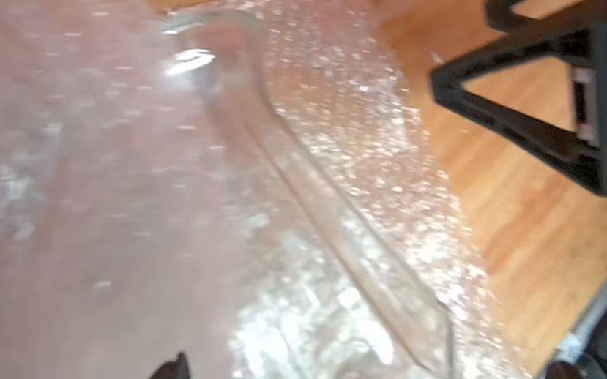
What's the depth to point (x=116, y=295)? About 254 mm.
Compute the depth of point (x=199, y=94) in camera coordinates. About 276 mm.
Quick one: depth of point (x=3, y=147)? About 252 mm.
Would you say point (x=582, y=321) lies more than 230 mm from where the camera is? Reply YES or NO. YES.
In this picture, how far from the camera is point (x=389, y=268)? About 284 mm.
What distance is point (x=436, y=344) from the camera at? About 284 mm.
